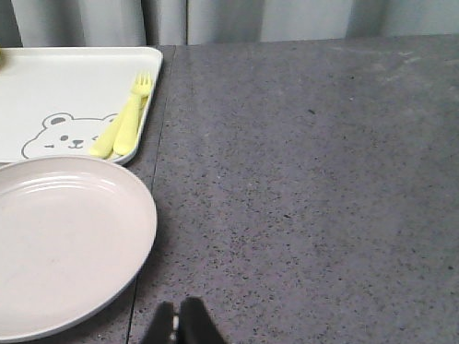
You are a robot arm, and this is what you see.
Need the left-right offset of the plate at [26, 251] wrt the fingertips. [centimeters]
left 13.2cm
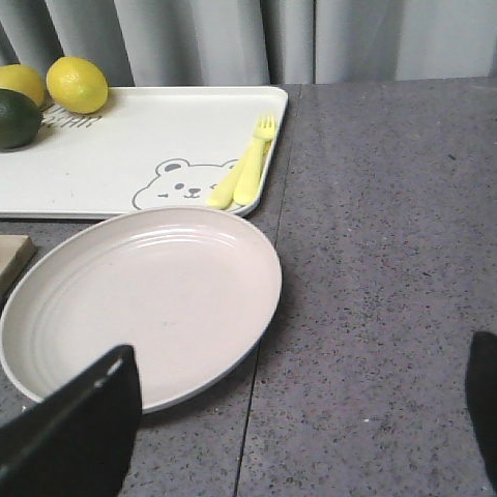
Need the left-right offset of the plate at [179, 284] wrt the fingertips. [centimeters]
left 10.1cm
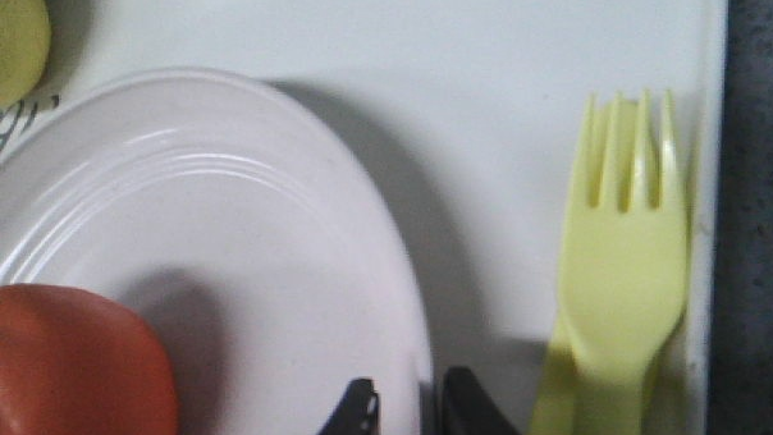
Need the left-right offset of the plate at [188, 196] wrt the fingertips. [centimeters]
left 6.8cm
